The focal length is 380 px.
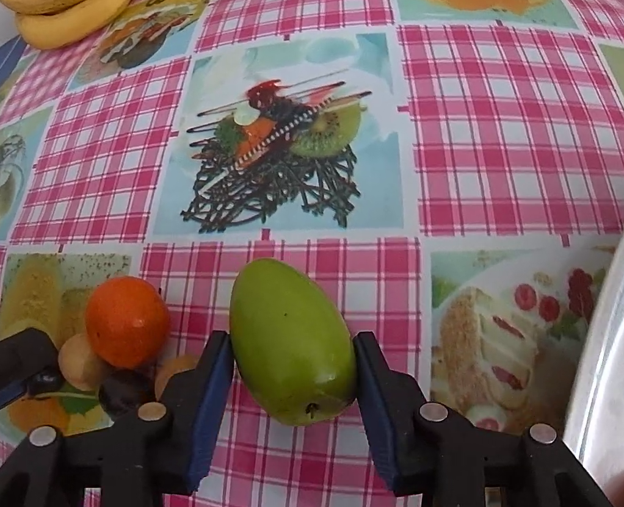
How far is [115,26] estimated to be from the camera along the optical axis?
0.259 metres

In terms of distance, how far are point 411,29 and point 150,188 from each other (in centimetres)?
16.5

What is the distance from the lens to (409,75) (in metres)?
0.165

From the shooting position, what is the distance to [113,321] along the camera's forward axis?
0.123 m

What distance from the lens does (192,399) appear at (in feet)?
0.271

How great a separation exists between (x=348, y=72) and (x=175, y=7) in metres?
0.181

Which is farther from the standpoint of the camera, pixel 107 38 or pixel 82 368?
pixel 107 38

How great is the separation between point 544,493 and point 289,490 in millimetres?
95

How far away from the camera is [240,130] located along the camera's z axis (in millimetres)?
176

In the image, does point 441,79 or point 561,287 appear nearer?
point 561,287

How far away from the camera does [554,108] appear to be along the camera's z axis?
0.471 ft

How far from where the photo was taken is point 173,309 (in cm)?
15.2

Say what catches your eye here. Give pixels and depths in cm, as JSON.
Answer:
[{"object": "green fruit", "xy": [293, 343], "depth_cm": 9.8}]

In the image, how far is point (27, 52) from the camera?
30.7 cm

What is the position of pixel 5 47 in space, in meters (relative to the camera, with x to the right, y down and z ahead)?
(-0.453, -0.307, 0.354)

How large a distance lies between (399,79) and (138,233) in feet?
0.486

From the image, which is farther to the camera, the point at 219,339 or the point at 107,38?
the point at 107,38

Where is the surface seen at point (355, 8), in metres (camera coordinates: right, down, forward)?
(0.028, -0.146, 0.189)
